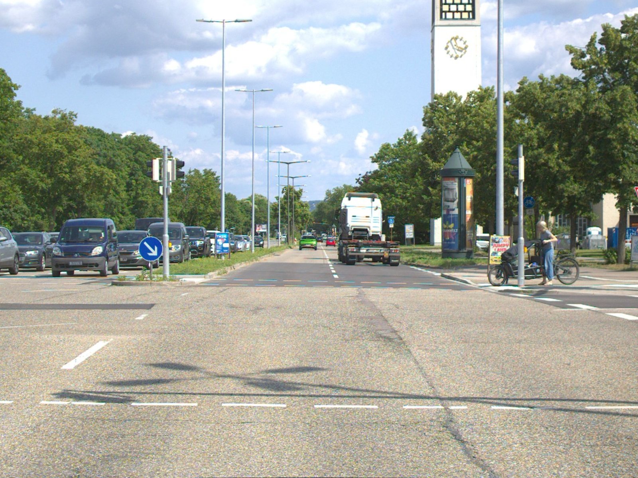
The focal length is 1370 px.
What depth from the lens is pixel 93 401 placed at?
35.6 feet

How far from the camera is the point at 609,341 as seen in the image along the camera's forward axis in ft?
52.2

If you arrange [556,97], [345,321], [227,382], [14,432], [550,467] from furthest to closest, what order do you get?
[556,97] > [345,321] > [227,382] > [14,432] > [550,467]

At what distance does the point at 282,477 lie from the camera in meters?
7.98

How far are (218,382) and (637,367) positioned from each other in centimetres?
424

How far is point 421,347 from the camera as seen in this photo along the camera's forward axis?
15.3 m

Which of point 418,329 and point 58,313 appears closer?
point 418,329

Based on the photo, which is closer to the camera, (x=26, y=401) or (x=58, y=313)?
(x=26, y=401)

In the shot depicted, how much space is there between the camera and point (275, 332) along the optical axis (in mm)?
17176

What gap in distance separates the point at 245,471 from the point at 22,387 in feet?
13.2

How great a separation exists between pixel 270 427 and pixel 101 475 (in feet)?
6.38

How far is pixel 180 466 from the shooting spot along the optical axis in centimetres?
818

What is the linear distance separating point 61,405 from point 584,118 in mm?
46599

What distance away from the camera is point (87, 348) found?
1472 centimetres

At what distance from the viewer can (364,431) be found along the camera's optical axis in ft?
31.2

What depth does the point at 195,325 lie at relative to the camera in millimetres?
17756

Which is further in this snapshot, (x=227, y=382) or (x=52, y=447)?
(x=227, y=382)

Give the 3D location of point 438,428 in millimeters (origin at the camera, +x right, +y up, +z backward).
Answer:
(847, -1339, -9754)

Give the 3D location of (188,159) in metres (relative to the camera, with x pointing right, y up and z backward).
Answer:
(-3.41, 2.05, -35.54)

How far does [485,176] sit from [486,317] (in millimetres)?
55482

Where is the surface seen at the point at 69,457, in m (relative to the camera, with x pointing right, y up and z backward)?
(-1.54, -1.34, -8.44)

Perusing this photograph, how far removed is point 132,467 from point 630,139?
150 feet

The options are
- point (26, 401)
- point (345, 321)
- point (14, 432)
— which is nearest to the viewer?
point (14, 432)
